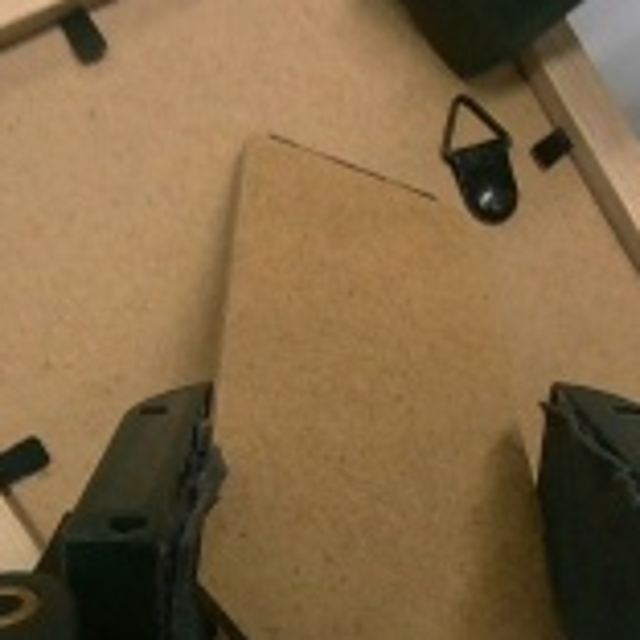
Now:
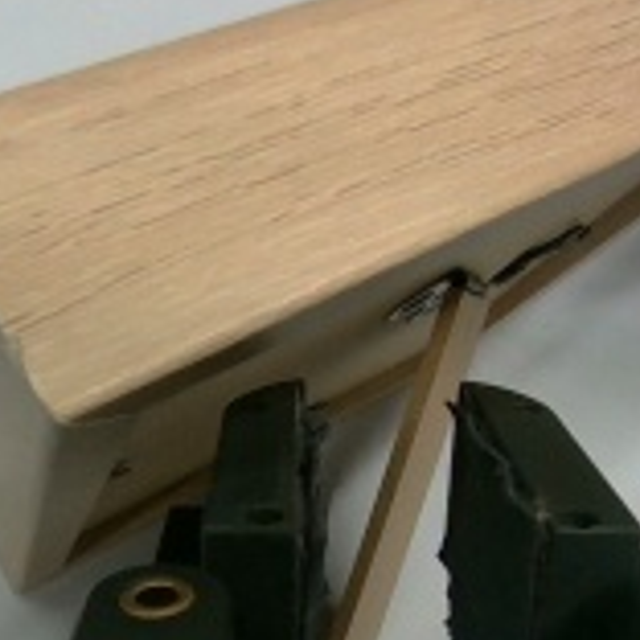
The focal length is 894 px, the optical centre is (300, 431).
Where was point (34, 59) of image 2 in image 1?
hidden
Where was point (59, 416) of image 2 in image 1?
moved
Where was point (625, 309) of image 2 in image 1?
out of view
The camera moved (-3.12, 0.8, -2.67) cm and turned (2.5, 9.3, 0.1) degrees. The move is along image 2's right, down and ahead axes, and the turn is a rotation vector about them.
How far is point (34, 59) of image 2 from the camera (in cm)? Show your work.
Match in image 1: hidden, so can't triangulate
Depth by eye ≈ 27.7 cm
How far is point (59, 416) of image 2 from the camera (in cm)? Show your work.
Match in image 1: it moved, so can't triangulate
Depth by eye ≈ 8.0 cm
